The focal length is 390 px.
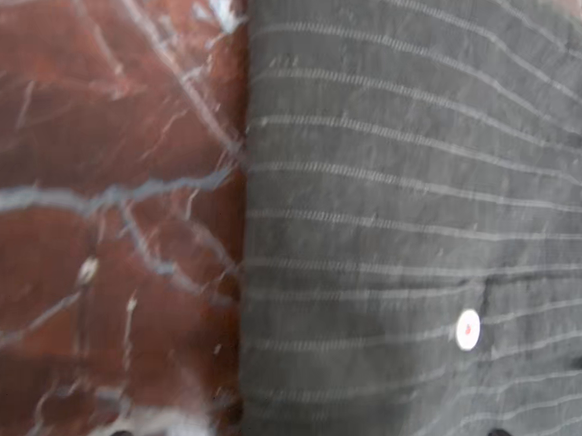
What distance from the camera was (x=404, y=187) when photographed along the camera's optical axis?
0.365 feet

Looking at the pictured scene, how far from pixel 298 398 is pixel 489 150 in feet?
0.312

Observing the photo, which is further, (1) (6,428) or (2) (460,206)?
(2) (460,206)

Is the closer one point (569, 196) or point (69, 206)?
point (69, 206)

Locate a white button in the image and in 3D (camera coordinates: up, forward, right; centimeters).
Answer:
[468, 330], at (-3.5, 12.4, 5.8)

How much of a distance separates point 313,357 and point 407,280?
3.5 cm

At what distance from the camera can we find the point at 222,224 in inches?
4.57

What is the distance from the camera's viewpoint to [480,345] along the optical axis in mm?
128

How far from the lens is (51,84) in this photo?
9.4 cm

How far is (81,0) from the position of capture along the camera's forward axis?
0.099 metres

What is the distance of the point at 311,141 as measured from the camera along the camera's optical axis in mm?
105

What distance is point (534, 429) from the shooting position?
16.2cm

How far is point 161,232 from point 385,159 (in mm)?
64

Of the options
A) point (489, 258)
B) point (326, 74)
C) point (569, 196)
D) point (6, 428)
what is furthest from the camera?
point (569, 196)

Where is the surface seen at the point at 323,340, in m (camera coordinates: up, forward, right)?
(-0.030, 0.100, 0.009)

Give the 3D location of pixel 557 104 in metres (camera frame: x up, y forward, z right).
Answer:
(0.041, 0.149, 0.105)

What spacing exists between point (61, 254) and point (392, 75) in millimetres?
96

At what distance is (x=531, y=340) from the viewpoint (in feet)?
0.462
